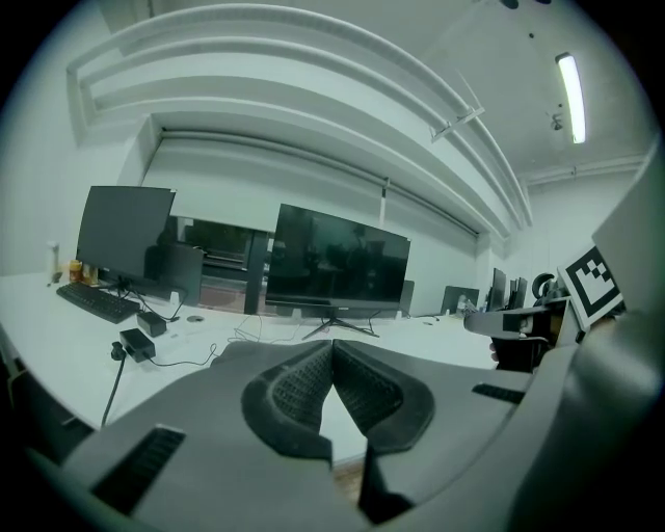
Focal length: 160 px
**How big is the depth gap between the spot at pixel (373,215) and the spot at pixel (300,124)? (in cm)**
Approximately 43.3 cm.

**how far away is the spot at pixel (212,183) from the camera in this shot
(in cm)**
Approximately 78.9 cm.

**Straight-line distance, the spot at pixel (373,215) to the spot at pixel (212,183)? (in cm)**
Approximately 116.8 cm.

